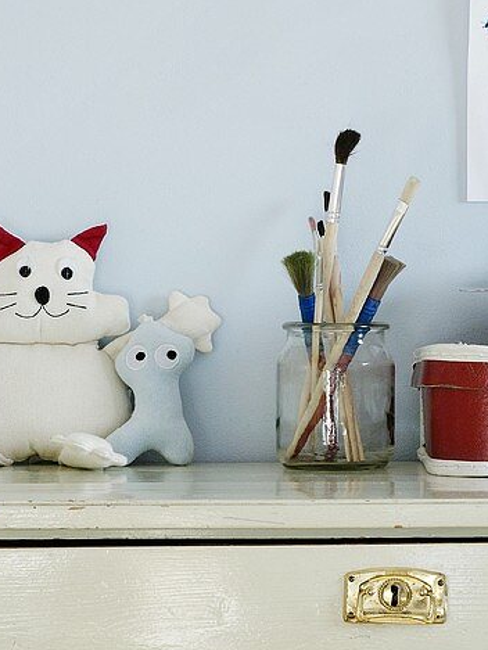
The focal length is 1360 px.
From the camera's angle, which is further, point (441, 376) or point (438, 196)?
point (438, 196)

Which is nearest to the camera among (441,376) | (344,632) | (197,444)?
(344,632)

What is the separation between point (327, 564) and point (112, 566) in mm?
180

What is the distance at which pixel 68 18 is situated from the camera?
1.58 meters

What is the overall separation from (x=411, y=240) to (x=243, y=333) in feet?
0.72

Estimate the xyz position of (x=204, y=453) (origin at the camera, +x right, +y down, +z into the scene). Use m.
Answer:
(-0.05, 0.15, 1.56)

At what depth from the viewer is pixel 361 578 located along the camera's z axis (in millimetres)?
1120

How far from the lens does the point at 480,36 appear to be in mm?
1566

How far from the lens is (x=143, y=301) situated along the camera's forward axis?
1.57 metres

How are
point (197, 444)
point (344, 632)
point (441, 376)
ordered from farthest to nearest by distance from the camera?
point (197, 444)
point (441, 376)
point (344, 632)

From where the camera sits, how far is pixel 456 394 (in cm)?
130

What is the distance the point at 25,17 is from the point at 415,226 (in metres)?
0.50

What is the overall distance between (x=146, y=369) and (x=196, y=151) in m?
0.27

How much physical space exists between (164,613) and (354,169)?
2.09 ft

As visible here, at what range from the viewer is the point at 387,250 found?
4.84 ft

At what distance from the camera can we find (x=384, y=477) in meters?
1.33

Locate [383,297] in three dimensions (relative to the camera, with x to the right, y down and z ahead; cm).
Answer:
(16, -3, 152)

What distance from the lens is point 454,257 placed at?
1.56 metres

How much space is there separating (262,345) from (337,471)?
0.24m

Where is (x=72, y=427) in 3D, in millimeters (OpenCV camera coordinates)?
(-183, 110, 1459)

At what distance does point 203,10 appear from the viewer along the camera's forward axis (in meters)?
1.58

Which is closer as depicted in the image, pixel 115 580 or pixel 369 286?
pixel 115 580

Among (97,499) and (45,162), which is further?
(45,162)
